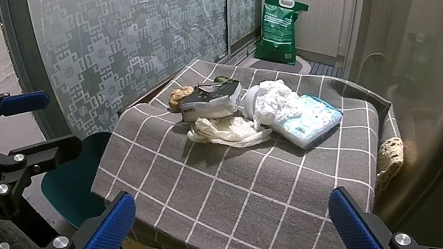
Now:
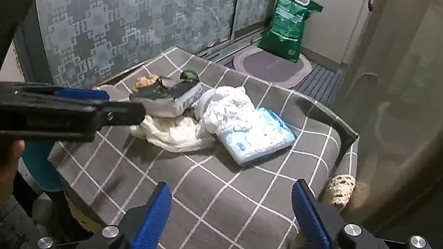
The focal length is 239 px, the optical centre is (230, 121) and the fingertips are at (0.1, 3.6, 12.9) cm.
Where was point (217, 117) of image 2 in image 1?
[272, 107]
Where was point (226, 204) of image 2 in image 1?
[307, 185]
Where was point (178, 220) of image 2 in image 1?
[261, 213]
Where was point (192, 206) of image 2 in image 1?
[275, 195]
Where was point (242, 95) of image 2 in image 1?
[283, 87]
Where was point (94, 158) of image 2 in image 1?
[149, 176]
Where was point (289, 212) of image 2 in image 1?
[363, 177]
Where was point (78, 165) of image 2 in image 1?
[131, 187]
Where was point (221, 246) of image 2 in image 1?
[313, 226]
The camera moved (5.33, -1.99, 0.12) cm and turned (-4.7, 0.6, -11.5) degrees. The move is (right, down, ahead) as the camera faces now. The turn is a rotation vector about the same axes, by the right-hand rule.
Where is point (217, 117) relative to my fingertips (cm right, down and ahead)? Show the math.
In image 1: (272, 107)
Lens distortion: small
Without the rotation = (272, 107) rotated by (4.7, -0.6, 11.5) degrees = (274, 96)
Disparity in x = 274 - 217 = 57 px
Pixels from centre = 274 - 230 = 44 px
Depth = (focal length × move right - pixels from centre × move ahead) / disparity = (239 × 5.33 - 44 × 0.12) / 57 = (1273.87 - 5.28) / 57 = 1268.59 / 57 = 22.3 cm
Right of the camera = (x - centre x) × depth / focal length = (217 - 230) × 22.3 / 239 = -1.2 cm
Down from the camera = (y - centre y) × depth / focal length = (117 - 121) × 22.3 / 239 = -0.4 cm
Offset = (right, down, depth) - fingertips = (-1.2, -0.4, 22.3) - (0.1, 3.6, 12.9) = (-1.3, -4.0, 9.4) cm
Would the fingertips close on that exact spot? no
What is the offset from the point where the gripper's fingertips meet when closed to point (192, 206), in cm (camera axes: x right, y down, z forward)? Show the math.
In image 1: (275, 195)
Lens distortion: small
Without the rotation = (275, 195) rotated by (4.7, -0.6, 11.5) degrees = (258, 181)
Disparity in x = 258 - 192 = 66 px
Pixels from centre = 258 - 230 = 28 px
Depth = (focal length × move right - pixels from centre × move ahead) / disparity = (239 × 5.33 - 28 × 0.12) / 66 = (1273.87 - 3.36) / 66 = 1270.51 / 66 = 19.3 cm
Right of the camera ≈ -3.2 cm
Down from the camera ≈ 7.2 cm
Offset = (right, down, depth) - fingertips = (-3.2, 7.2, 19.3) - (0.1, 3.6, 12.9) = (-3.3, 3.6, 6.4) cm
Would the fingertips close on that exact spot? no
